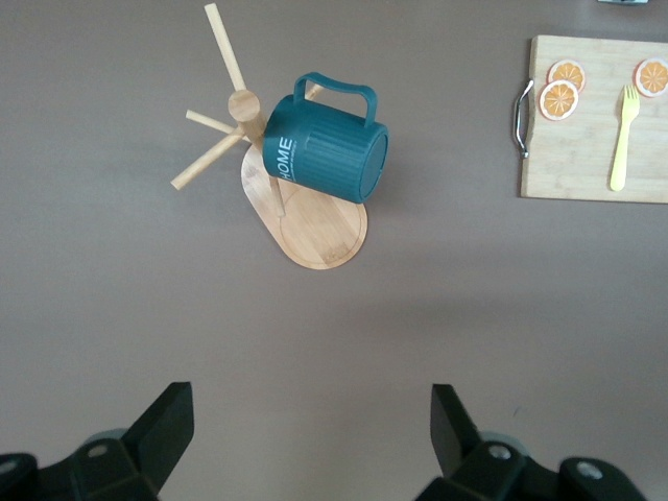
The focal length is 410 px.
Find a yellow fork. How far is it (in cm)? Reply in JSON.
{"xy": [631, 99], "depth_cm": 60.7}
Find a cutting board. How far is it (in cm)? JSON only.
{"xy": [567, 164], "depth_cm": 61.4}
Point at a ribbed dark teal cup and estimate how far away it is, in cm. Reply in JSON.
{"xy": [326, 148], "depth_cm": 35.0}
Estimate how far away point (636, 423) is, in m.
0.68
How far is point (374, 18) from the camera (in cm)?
58.8
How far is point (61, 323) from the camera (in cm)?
59.3
